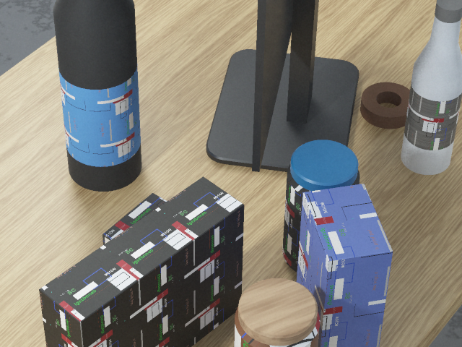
- Which is at less depth: the box at (154, 277) or the bottle at (435, 95)? Tell me briefly.
- The box is closer to the camera.
- the camera and the spot at (206, 298) less than 2 m apart? Yes or no?
- Yes
- What's the camera's distance to the spot at (443, 159)? Tell me briefly.
- 1.54 m or so.
- How far back from the lens is the monitor at (295, 108)? Tell me briefly.
- About 1.59 m.
